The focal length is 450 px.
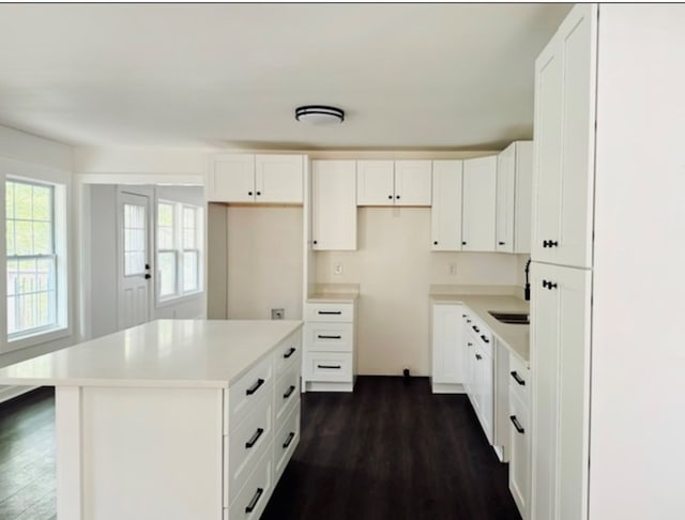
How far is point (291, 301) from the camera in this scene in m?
4.75

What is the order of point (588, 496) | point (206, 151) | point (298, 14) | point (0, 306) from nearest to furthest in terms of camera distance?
point (588, 496) < point (298, 14) < point (0, 306) < point (206, 151)

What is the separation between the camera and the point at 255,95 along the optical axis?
2926 mm

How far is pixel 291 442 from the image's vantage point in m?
2.62

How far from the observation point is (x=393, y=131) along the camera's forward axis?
148 inches

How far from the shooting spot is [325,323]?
4164 mm

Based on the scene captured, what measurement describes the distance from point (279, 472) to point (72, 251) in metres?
3.58

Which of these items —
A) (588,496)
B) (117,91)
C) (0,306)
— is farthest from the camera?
(0,306)

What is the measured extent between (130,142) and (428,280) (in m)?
3.28

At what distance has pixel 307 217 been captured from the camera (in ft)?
13.9

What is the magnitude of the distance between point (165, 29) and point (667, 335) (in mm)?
2287

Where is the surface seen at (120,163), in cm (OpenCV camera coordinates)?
(-230, -100, 466)

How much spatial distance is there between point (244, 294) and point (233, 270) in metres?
0.29

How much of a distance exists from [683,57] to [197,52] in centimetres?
203

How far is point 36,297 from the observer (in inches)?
170

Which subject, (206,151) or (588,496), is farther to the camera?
(206,151)

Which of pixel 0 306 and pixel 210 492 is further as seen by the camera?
pixel 0 306

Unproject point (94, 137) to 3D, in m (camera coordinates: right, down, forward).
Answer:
(-2.32, -1.15, 4.20)

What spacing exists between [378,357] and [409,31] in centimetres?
336

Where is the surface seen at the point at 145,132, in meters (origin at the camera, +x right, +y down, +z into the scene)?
(-1.74, -1.13, 3.96)

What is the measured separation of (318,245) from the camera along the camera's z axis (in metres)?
4.36

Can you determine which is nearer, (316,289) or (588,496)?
(588,496)

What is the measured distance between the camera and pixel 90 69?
2.52 metres
